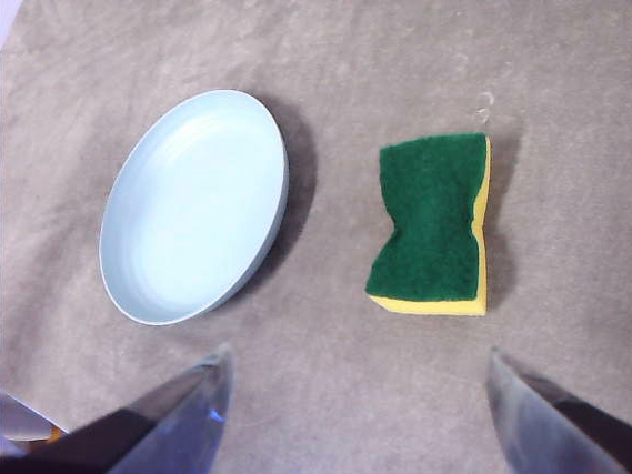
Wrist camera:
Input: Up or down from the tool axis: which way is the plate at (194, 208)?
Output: Down
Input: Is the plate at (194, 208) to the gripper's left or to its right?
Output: Left
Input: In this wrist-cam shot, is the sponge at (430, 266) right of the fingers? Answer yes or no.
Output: Yes
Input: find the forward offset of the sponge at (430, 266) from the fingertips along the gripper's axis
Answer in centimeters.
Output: 14.2 cm
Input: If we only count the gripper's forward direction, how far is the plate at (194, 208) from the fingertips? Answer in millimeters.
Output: 297 mm
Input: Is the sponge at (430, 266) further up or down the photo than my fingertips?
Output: Up
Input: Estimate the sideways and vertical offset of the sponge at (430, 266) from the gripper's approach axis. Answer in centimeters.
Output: Right 3.9 cm, down 2.9 cm
